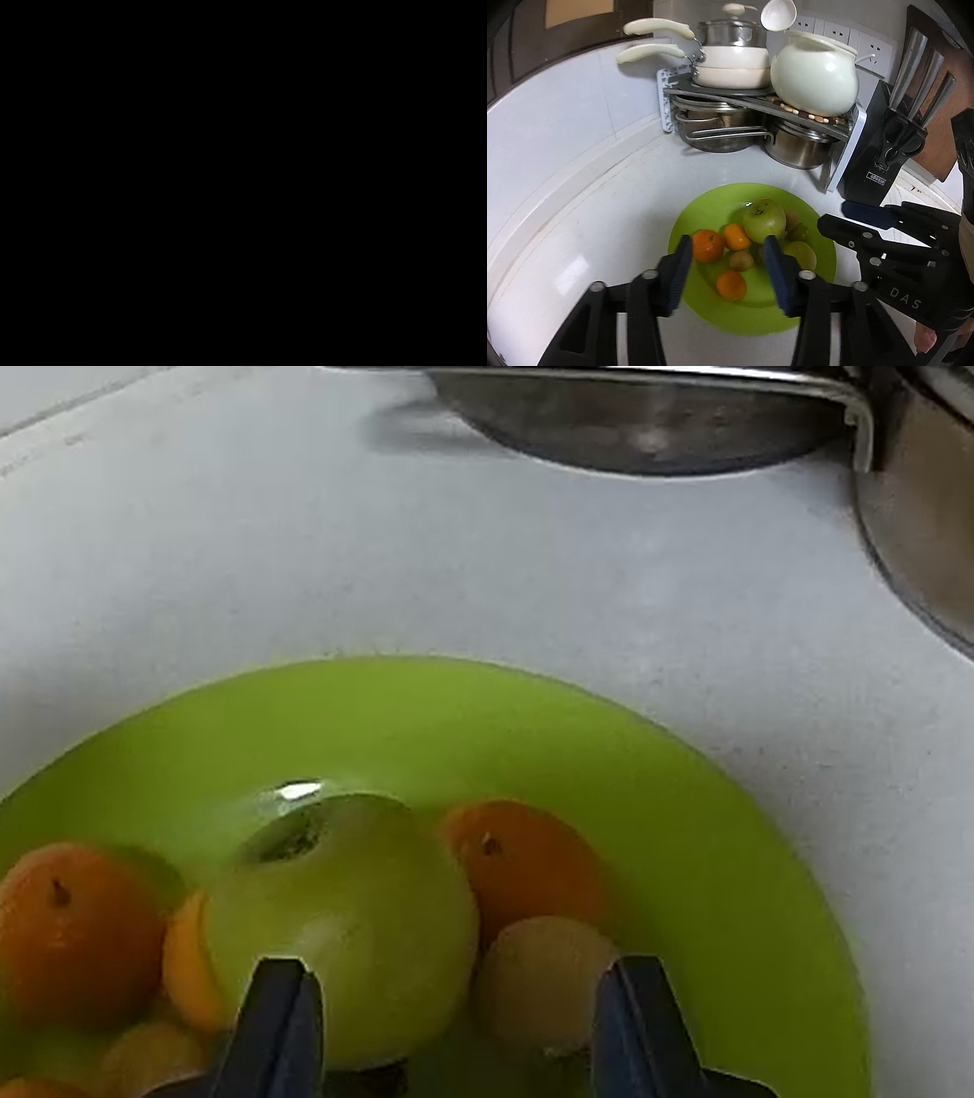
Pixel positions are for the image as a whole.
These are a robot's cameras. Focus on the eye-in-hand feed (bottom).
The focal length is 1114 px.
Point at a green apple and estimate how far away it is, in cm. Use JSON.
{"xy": [341, 927], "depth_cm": 17.9}
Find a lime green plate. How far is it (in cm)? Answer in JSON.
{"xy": [725, 874], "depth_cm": 23.5}
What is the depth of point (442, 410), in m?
0.41
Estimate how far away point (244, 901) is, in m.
0.19
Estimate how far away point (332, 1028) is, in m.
0.18
